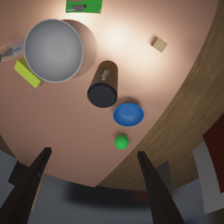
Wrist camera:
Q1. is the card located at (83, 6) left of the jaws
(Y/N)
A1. Y

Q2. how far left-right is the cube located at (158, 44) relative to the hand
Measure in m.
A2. Right by 0.135 meters

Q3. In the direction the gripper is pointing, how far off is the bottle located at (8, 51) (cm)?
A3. 13.4 centimeters

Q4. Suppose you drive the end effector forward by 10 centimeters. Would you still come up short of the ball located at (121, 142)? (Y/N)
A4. Y

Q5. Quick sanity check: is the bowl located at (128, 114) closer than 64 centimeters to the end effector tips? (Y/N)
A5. Y

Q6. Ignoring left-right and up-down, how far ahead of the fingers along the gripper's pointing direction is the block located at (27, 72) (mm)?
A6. 224 millimeters

